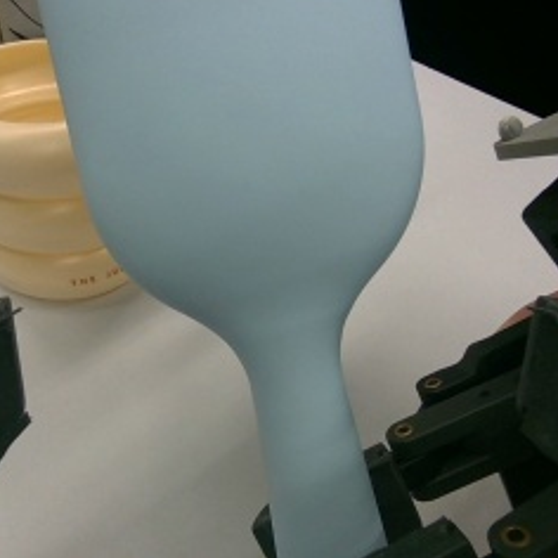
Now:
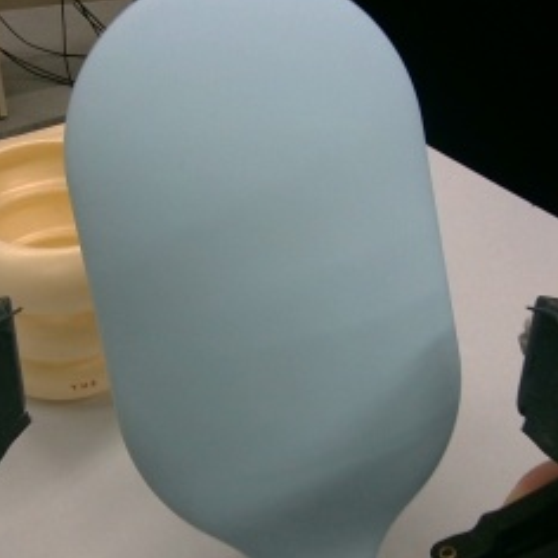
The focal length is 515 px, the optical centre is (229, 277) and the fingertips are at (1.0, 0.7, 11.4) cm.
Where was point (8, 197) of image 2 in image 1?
[7, 101]
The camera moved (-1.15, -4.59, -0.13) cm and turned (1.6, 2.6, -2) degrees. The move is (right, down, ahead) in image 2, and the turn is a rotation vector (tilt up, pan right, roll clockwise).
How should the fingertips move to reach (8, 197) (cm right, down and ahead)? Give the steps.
Same point in image 1: (7, 101)
Lens distortion: small
Corrected for the turn = (7, 101) rotated by (-1.6, -2.6, 2) degrees = (-13, 105)
Disparity in y = 105 - 197 = -92 px
Pixels from centre = 105 - 277 = -172 px
Depth = (focal length * move down - pixels from centre * move ahead) / disparity = (515 * (-4.59) - (-172) * (-0.13)) / (-92) = (-2363.85 - 22.36) / (-92) = -2386.21 / (-92) = 25.9 cm
Right of the camera = (x - centre x) * depth / focal length = (8 - 229) * 25.9 / 515 = -11.1 cm
Down from the camera = (y - centre y) * depth / focal length = (197 - 277) * 25.9 / 515 = -4.0 cm
From the fingertips = (right, down, depth) - fingertips = (-11.1, -4.0, 25.9) - (1.0, 0.7, 11.4) = (-12.1, -4.7, 14.5) cm
Between the fingers? no
